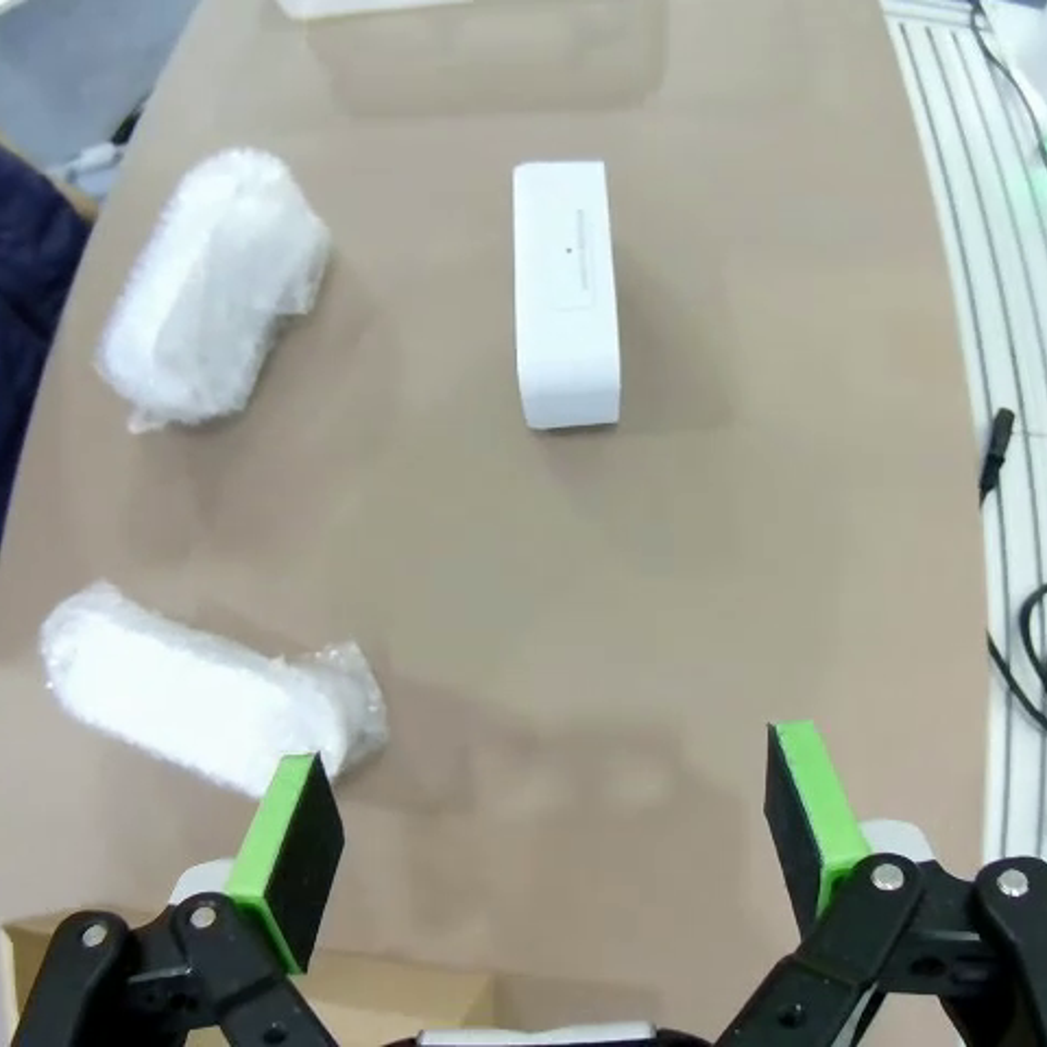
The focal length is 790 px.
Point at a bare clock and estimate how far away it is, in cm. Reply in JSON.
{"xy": [566, 293], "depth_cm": 36.0}
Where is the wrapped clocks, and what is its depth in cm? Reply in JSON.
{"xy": [206, 699], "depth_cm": 32.1}
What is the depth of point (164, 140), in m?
0.519
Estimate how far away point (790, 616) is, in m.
0.380
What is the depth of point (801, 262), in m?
0.430
